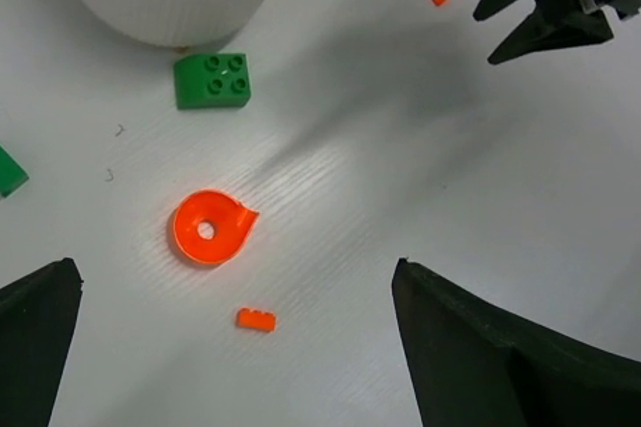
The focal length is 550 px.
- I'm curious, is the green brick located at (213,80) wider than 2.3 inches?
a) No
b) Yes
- a) No
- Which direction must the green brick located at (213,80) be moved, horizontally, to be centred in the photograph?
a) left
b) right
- b) right
